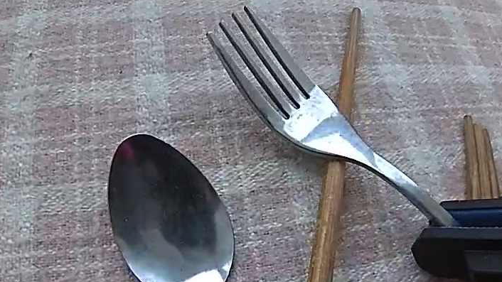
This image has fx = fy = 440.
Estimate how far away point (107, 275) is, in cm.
12.0
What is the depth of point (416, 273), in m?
0.148
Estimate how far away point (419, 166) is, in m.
0.164
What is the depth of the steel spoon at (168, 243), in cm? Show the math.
Real size ≈ 3.5 cm
Edge pixels: (120, 250), (233, 235)
Size in pixels = sqrt((233 - 120)^2 + (250 - 235)^2) = 114 px
Distance from the camera = focal length * real size / size in pixels = 440 * 3.5 / 114 = 13.5 cm
